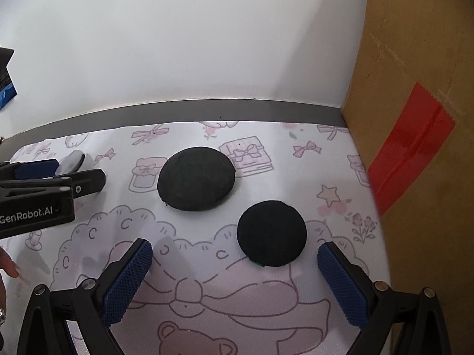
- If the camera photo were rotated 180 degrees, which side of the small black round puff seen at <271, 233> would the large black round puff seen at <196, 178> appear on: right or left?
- Right.
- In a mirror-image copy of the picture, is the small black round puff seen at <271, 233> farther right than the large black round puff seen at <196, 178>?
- No.
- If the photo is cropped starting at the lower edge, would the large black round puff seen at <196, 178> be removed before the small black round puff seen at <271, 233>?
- No.
